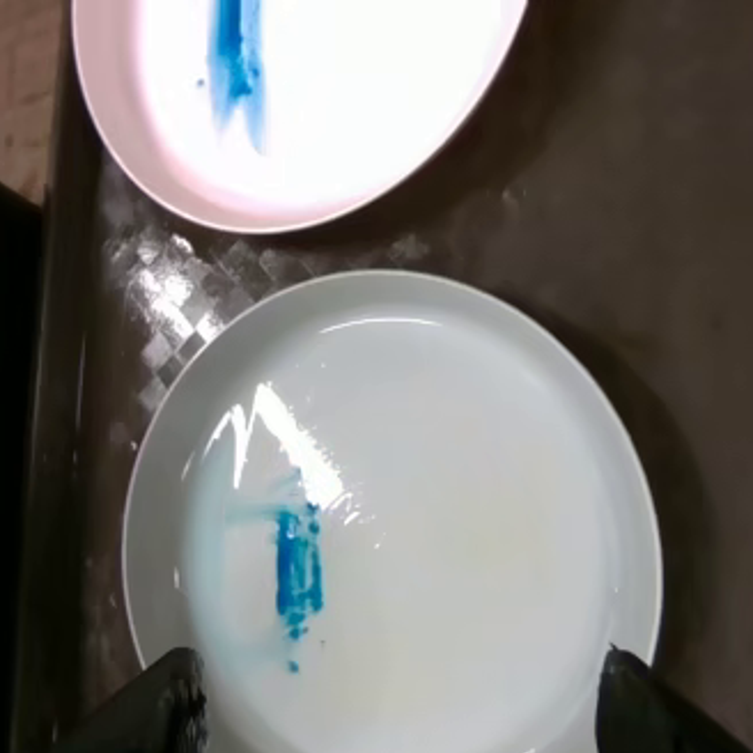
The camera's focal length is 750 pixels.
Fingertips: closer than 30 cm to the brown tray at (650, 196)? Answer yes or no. yes
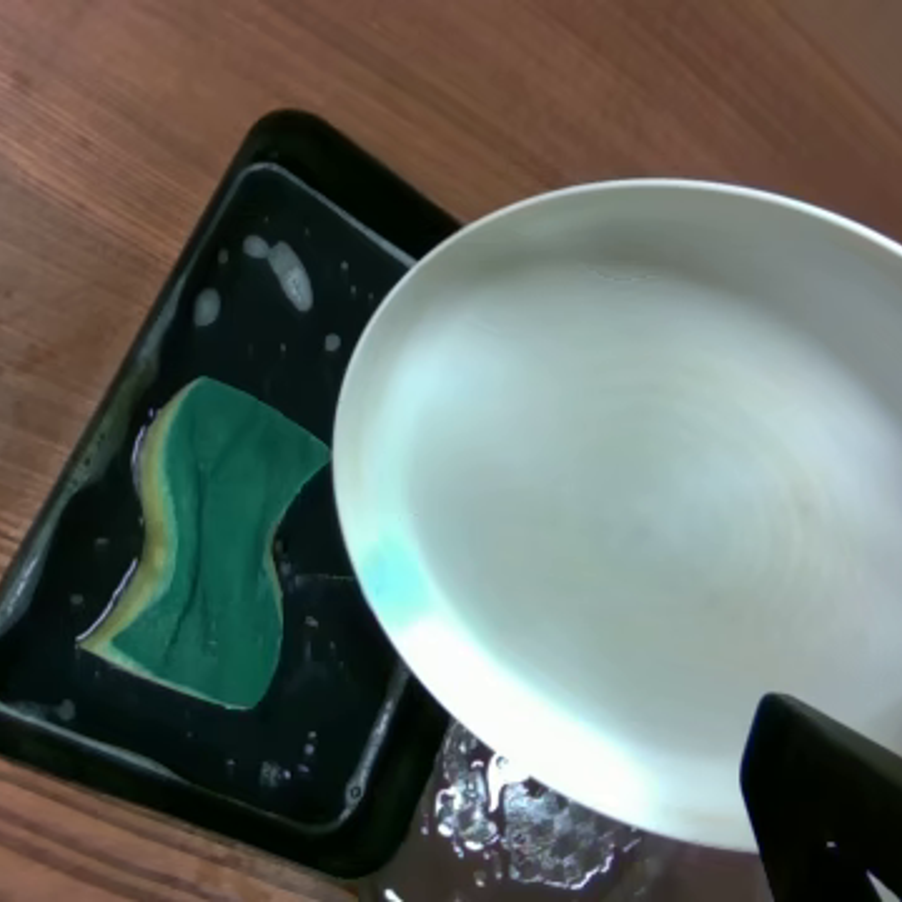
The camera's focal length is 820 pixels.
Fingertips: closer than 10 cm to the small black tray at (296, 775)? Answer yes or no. no
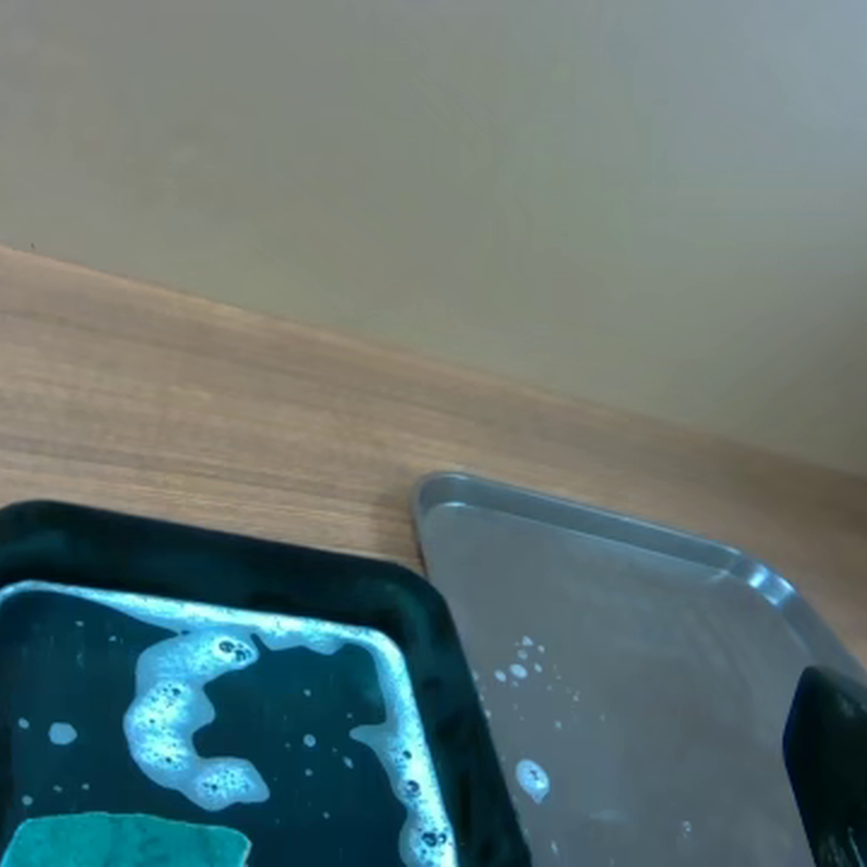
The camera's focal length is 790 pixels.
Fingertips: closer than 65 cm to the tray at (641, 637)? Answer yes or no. yes
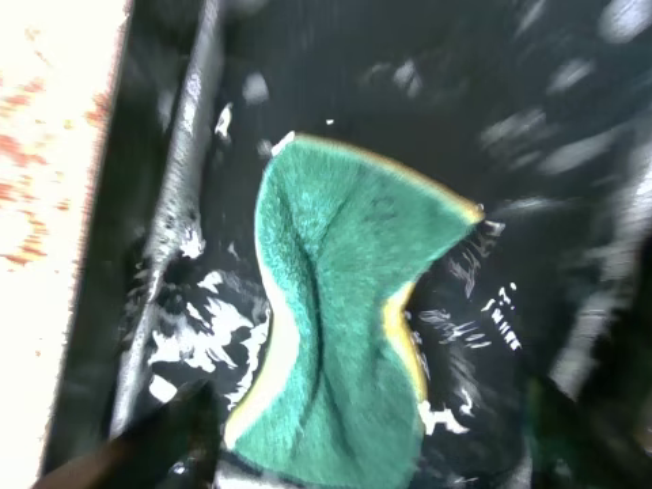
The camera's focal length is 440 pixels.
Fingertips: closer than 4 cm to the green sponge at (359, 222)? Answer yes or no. no
